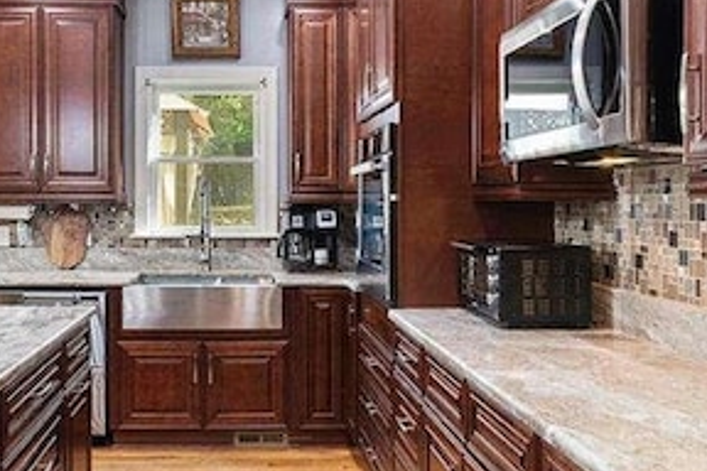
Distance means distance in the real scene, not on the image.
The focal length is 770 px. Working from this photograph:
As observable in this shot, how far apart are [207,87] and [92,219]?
3.60 ft

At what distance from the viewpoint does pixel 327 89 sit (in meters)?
4.49

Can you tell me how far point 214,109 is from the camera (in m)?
4.77

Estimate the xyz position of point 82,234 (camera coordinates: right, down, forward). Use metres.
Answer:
(-1.68, -0.01, 4.57)

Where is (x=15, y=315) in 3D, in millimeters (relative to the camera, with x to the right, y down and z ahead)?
(-1229, 292, 2665)

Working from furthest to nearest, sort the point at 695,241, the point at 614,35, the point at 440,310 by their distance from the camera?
the point at 440,310
the point at 695,241
the point at 614,35

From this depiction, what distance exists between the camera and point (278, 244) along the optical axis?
480 cm

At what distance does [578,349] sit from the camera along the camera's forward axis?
2.25m

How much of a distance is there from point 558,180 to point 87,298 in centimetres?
248

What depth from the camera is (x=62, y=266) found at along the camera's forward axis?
454cm

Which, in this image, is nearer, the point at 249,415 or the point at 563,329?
the point at 563,329

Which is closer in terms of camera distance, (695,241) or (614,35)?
(614,35)

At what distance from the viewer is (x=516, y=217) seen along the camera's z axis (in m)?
3.16

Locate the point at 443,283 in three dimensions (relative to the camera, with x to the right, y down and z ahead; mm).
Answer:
(330, 184, 3086)

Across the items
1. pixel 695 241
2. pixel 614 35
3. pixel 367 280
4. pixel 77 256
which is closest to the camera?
pixel 614 35

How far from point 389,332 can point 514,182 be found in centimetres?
81

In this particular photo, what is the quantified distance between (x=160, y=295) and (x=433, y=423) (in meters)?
2.07

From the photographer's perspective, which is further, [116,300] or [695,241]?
[116,300]

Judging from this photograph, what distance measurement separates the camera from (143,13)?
15.2 feet

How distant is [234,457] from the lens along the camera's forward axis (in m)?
3.93

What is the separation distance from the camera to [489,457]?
187cm

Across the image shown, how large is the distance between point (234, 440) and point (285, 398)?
0.36 meters

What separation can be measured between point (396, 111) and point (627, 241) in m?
0.96
